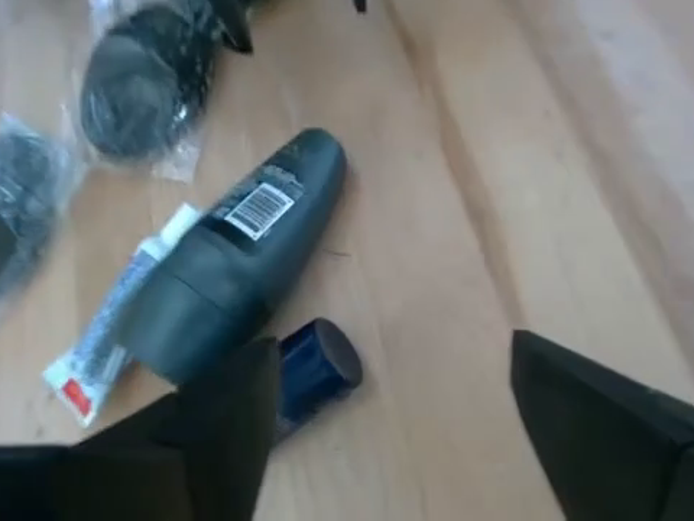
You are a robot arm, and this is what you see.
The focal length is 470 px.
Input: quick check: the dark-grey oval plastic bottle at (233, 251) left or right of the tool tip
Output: Left, judging by the image.
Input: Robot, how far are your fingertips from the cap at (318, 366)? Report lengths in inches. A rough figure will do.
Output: 2in, roughly.
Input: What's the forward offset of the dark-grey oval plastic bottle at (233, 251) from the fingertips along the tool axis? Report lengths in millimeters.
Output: Roughly 62mm ahead of the tips.
